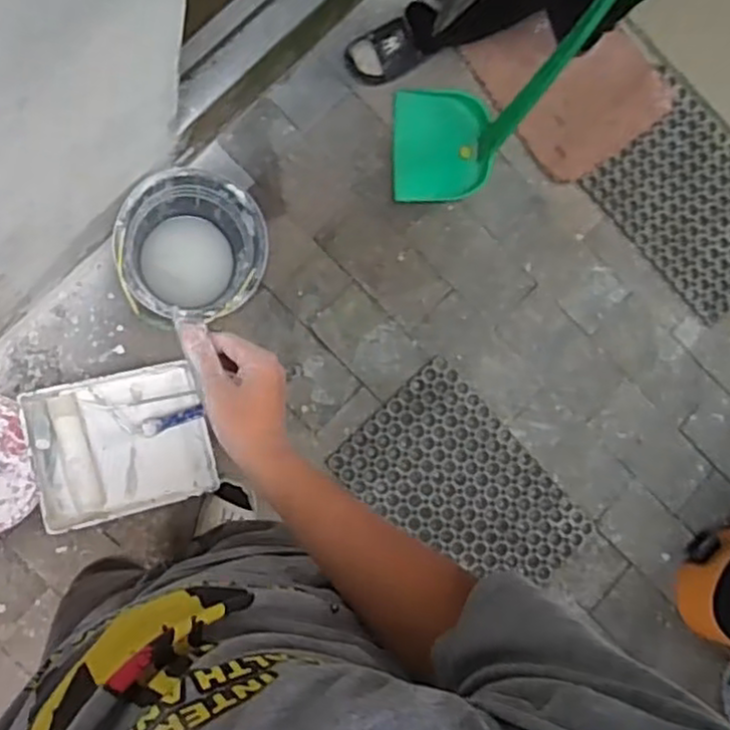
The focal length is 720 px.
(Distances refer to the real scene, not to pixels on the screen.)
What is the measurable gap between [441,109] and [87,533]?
1.198 m

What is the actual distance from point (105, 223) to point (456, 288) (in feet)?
2.541

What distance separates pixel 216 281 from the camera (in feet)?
4.898

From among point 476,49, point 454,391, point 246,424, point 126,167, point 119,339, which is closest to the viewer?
point 246,424

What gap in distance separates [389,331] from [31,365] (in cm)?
75.9

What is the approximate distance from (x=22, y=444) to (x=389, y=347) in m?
0.795

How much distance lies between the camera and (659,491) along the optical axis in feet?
5.778

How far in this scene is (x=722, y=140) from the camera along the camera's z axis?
6.296 feet

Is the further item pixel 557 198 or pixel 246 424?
pixel 557 198

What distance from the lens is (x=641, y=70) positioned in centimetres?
183.2

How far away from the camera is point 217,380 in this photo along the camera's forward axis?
0.591 metres

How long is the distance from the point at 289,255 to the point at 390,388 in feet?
1.175

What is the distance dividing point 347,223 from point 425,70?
37.5cm

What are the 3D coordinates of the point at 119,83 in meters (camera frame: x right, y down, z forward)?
(-0.319, -0.361, 0.906)

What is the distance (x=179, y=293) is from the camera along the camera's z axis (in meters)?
1.477

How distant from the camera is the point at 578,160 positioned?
5.792 ft

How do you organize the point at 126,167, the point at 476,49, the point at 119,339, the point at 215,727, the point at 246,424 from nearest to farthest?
the point at 215,727 < the point at 246,424 < the point at 126,167 < the point at 119,339 < the point at 476,49

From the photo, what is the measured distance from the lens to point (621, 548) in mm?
1704

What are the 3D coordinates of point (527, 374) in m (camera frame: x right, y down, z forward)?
(0.343, 0.025, 1.688)

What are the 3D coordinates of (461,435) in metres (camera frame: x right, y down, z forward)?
(0.193, 0.156, 1.612)

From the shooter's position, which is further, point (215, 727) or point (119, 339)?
point (119, 339)

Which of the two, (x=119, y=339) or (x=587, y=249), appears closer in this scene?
(x=119, y=339)

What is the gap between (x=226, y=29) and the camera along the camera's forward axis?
4.298 ft
